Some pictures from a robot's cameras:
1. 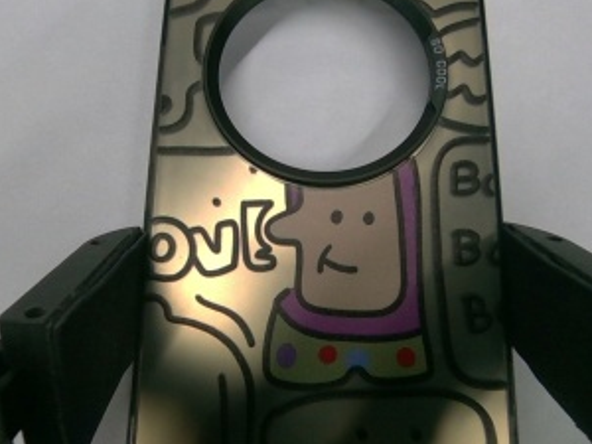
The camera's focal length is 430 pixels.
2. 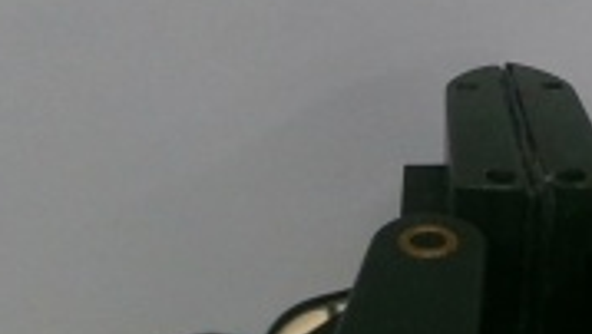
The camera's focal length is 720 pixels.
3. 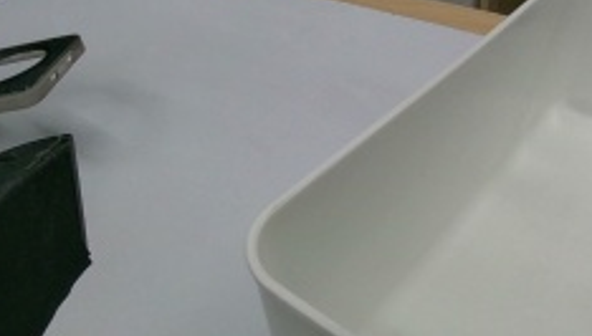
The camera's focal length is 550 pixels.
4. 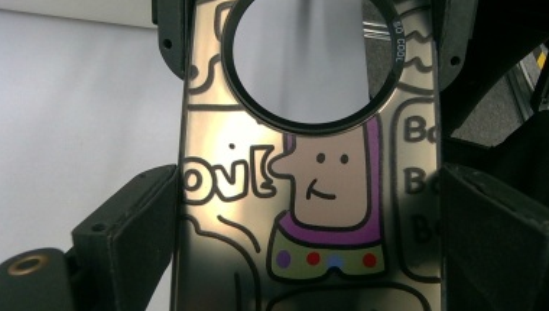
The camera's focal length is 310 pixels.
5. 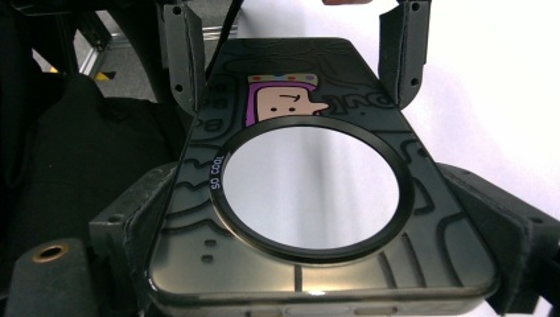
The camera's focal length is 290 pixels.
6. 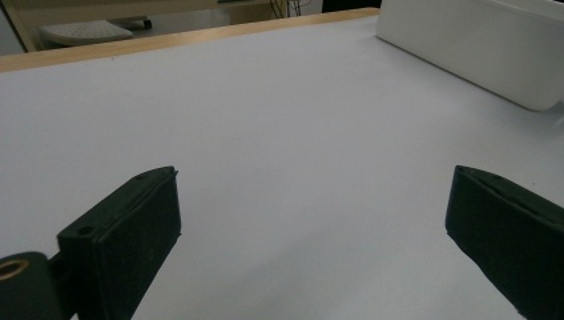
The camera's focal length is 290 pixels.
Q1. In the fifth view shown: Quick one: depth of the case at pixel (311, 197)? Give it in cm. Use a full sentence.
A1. Relative to the camera, the case at pixel (311, 197) sits at a depth of 7.0 cm.

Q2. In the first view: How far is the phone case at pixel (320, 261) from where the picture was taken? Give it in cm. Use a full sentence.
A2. The photo places the phone case at pixel (320, 261) at a depth of 8.4 cm.

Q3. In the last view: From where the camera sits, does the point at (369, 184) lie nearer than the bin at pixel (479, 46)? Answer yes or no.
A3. yes

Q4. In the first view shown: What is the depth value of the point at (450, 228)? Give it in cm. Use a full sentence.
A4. The camera sees the point at (450, 228) at a depth of 8.6 cm.

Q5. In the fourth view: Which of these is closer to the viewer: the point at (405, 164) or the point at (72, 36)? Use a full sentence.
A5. From the camera's viewpoint, the closer of the point at (405, 164) and the point at (72, 36) is the point at (405, 164).

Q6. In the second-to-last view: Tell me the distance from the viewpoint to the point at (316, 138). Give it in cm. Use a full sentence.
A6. The depth at the point at (316, 138) is 8.5 cm.

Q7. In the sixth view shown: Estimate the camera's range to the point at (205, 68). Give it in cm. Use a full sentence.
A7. The point at (205, 68) lies at roughly 34.2 cm from the camera.

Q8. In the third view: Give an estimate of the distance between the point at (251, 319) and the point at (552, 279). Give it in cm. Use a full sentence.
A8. As the crow flies, the point at (251, 319) to the point at (552, 279) is 13.3 cm.

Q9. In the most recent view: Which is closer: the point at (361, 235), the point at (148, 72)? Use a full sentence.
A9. Between the point at (361, 235) and the point at (148, 72), the one more in the foreground is the point at (361, 235).

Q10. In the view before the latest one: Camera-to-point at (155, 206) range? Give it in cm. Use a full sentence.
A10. The estimated depth of the point at (155, 206) from the camera is 7.0 cm.

